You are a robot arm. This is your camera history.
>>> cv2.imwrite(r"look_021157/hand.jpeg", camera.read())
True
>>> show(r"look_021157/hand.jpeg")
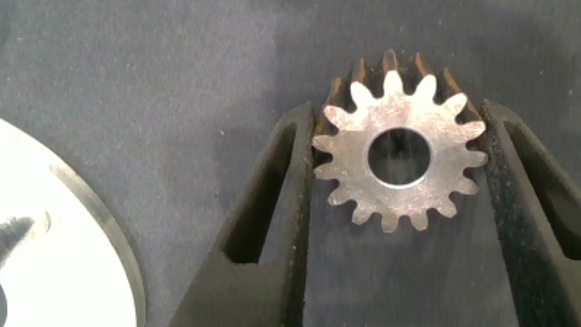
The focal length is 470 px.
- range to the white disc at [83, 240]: 15.8 cm
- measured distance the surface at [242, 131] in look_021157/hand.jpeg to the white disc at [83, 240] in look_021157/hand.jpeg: 6.2 cm
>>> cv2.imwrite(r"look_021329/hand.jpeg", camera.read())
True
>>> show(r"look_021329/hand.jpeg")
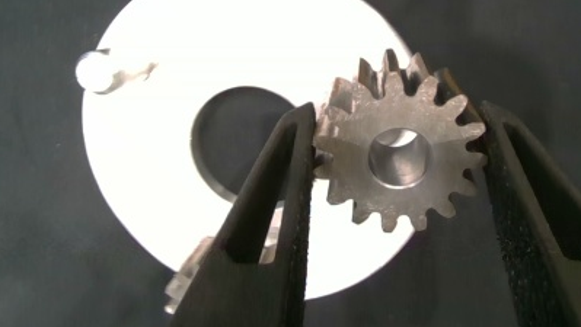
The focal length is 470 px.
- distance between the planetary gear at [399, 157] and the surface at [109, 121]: 12.2 cm
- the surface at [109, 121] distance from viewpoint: 18.9 cm
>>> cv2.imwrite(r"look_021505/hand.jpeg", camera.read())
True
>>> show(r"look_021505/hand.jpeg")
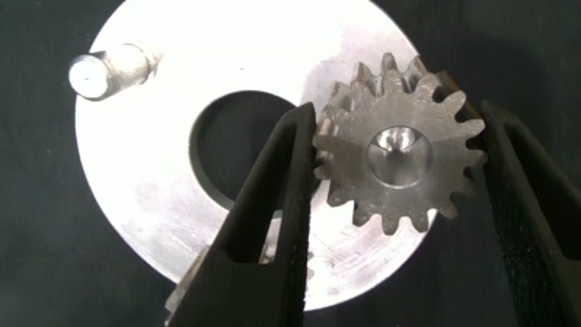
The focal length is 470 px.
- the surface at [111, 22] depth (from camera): 16.3 cm
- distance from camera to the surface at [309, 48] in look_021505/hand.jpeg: 15.1 cm
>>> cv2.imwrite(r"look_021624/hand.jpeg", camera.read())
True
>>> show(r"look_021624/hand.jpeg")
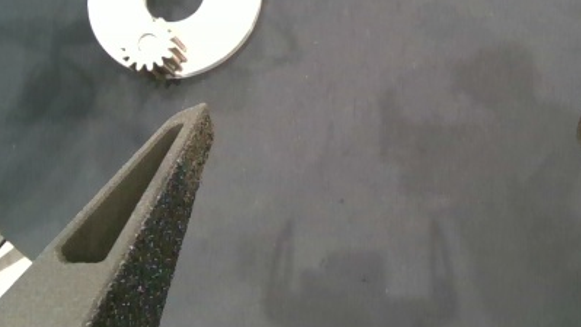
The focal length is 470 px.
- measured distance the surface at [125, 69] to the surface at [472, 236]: 29.3 cm
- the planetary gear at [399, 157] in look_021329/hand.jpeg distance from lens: 11.3 cm
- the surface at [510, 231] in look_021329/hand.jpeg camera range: 9.1 cm
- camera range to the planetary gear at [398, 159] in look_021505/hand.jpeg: 11.3 cm
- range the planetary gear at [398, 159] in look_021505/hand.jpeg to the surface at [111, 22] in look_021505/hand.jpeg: 10.9 cm
